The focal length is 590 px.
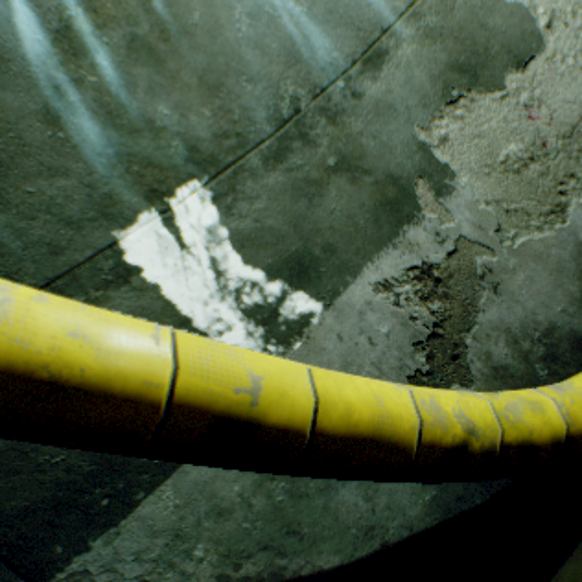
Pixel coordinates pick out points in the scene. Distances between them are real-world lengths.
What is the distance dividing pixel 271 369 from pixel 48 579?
4.06ft

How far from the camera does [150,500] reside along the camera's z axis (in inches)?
102

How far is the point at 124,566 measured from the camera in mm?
2405

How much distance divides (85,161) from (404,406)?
1.97m

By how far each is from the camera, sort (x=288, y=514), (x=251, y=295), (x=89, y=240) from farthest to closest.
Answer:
(x=251, y=295) > (x=89, y=240) > (x=288, y=514)

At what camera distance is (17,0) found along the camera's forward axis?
3.12 m

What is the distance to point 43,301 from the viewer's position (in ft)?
5.63

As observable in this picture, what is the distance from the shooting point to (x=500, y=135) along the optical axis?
388 centimetres

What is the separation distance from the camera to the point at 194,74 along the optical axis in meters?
3.57

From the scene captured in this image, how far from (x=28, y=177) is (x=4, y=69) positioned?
0.45 meters

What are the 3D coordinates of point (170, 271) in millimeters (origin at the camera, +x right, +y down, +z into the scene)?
(-574, -61, 3221)

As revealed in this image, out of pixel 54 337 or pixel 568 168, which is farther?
pixel 568 168

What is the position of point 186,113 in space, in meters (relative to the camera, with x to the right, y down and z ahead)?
(-0.50, -0.89, 3.52)

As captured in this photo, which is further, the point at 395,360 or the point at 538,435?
the point at 395,360

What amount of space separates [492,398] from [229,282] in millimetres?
1526

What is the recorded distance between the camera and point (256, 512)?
2717 millimetres

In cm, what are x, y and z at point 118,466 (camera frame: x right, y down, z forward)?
(-72, 78, 264)

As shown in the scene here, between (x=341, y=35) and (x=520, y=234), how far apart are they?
1610mm

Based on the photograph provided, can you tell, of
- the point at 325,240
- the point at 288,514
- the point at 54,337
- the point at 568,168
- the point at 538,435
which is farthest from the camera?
the point at 568,168

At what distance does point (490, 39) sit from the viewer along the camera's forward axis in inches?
155

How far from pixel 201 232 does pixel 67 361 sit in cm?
181

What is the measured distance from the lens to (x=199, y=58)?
3592mm

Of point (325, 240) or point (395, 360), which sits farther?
point (325, 240)
